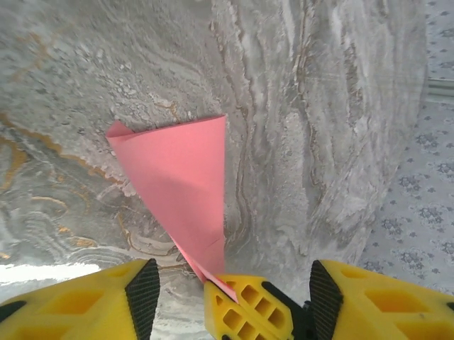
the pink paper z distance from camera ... 17.2 cm
